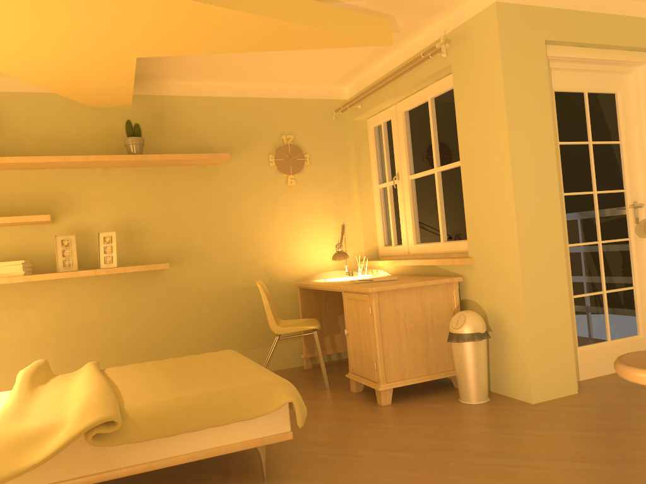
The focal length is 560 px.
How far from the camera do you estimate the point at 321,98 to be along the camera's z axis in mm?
4938

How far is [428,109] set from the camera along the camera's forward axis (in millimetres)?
4162

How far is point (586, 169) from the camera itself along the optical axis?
367 cm

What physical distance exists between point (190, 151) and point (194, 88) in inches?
20.4

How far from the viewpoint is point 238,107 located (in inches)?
183

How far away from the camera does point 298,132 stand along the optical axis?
484 cm

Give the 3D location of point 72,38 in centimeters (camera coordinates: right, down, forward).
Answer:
(-127, -103, 283)

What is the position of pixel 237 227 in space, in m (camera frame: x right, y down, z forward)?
(-0.70, -0.12, 4.60)

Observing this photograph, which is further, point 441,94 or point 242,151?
point 242,151

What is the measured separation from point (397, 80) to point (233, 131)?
1.40 meters

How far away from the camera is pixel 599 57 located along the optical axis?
3.56 metres

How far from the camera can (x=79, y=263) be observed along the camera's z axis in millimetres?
4137

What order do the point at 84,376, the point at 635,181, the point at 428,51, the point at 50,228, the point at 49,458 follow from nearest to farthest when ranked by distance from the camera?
the point at 49,458 < the point at 84,376 < the point at 428,51 < the point at 635,181 < the point at 50,228

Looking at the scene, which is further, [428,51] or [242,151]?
[242,151]

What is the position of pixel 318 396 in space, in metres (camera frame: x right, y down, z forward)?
(-0.03, 1.03, 3.74)

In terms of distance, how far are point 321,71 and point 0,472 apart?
3.53 m

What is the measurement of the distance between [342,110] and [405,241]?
4.25ft

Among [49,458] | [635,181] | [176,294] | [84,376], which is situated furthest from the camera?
[176,294]

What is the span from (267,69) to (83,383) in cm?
277

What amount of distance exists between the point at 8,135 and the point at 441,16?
3.11 m

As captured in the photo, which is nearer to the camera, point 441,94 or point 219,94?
point 441,94

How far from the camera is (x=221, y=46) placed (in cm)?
312

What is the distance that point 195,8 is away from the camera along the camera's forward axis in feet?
8.58
